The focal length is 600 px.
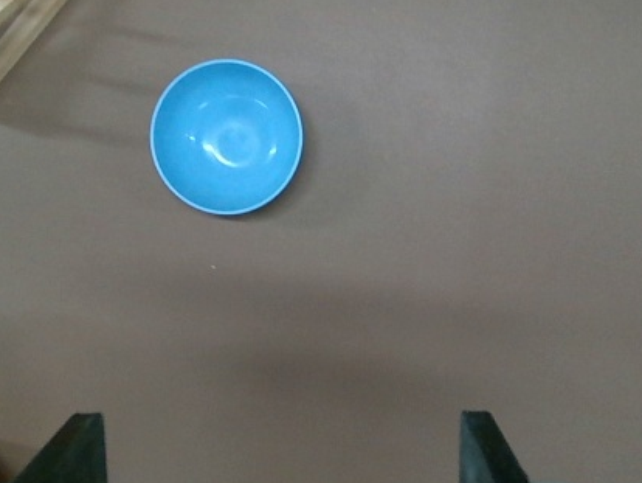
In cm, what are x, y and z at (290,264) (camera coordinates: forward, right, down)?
(57.5, -2.9, 2.1)

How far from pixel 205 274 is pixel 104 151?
0.154 m

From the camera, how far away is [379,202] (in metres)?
0.562

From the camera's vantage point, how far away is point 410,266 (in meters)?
0.567

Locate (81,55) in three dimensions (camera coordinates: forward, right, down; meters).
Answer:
(0.566, -0.231, -0.179)

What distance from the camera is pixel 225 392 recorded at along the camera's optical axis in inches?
23.43

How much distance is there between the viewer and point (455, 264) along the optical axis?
1.848 feet

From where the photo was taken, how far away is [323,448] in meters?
0.594

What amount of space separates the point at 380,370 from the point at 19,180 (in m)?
0.397

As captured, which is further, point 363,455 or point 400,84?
point 363,455

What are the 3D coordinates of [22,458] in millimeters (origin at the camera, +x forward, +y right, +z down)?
(620, -301, 218)

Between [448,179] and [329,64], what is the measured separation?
6.06 inches

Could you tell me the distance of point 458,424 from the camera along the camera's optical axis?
58.1 centimetres

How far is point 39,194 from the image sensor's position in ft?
1.923

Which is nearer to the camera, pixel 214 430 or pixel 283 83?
pixel 283 83

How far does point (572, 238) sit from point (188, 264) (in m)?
0.362

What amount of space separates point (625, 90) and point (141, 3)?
45.7cm

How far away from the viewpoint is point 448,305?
568 millimetres

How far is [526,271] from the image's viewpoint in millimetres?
559

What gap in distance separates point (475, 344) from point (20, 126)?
0.485 meters
